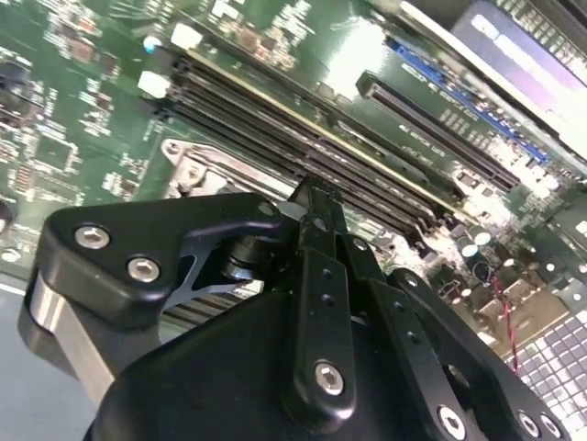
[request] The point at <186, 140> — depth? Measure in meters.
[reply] 0.164 meters
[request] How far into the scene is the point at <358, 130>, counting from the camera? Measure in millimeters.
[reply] 164 millimeters
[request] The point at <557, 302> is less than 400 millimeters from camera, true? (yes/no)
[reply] yes
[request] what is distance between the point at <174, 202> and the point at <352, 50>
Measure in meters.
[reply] 0.098 meters
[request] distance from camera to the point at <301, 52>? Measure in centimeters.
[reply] 14.5 centimeters
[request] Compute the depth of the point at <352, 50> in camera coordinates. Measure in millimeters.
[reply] 145 millimeters
